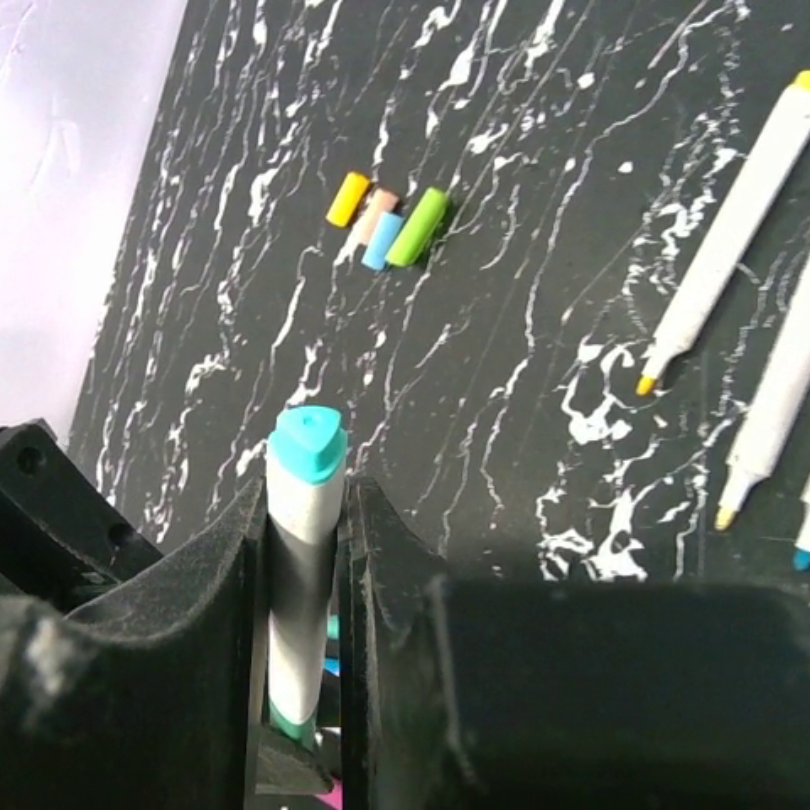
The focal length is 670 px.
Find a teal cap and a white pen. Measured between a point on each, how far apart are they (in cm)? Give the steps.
Teal cap: at (306, 439), depth ≈ 10.9 cm
White pen: at (790, 125), depth ≈ 20.8 cm
Gap in the image plane ≈ 17.5 cm
Depth gap = 20.8 − 10.9 = 9.9 cm
Straight-line distance = √(gap in the image plane² + depth gap²) = √(17.5² + 9.9²) = 20.1 cm
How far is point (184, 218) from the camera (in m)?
0.574
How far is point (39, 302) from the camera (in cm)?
69.5
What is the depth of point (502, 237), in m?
0.303
